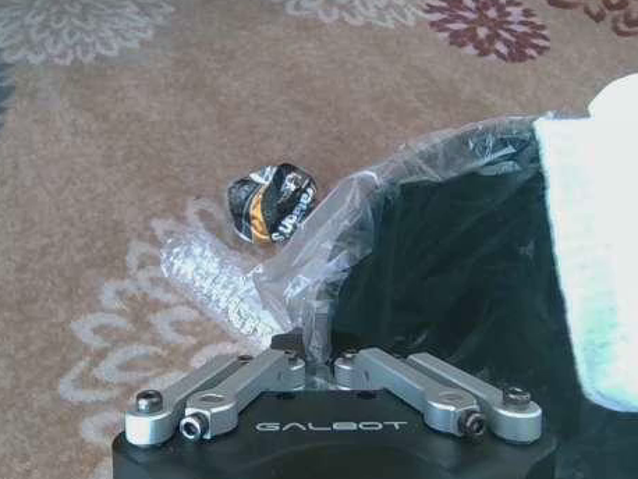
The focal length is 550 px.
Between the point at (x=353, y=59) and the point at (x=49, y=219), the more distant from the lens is the point at (x=353, y=59).
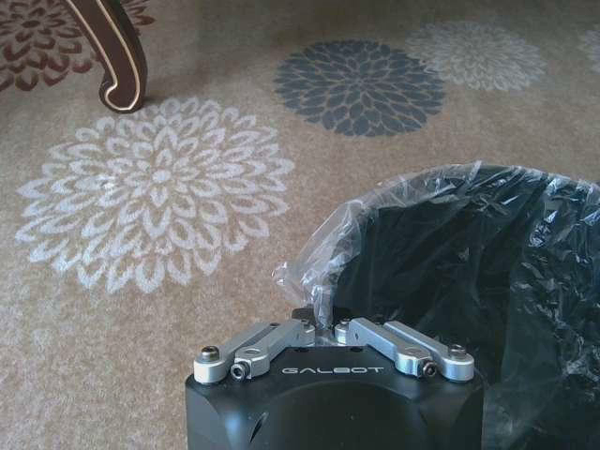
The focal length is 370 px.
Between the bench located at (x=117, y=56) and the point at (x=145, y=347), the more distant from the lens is the bench located at (x=117, y=56).
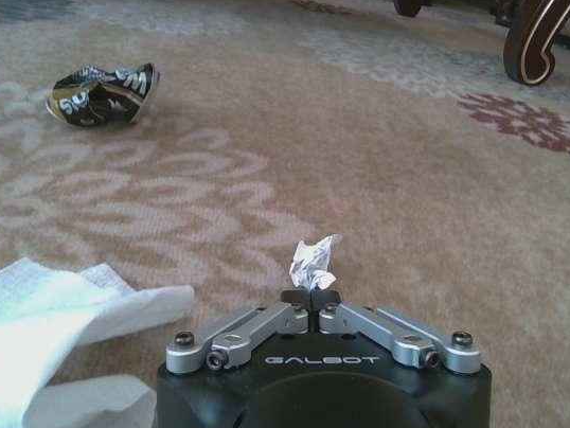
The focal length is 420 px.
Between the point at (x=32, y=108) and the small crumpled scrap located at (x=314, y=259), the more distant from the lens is the point at (x=32, y=108).
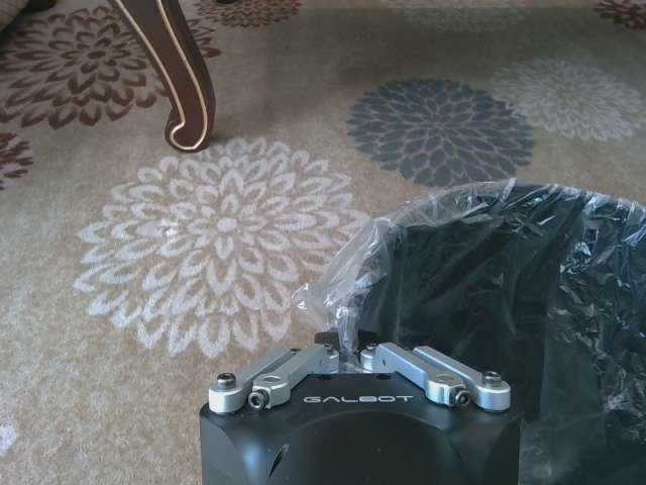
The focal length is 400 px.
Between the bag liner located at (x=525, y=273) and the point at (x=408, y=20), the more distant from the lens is the point at (x=408, y=20).
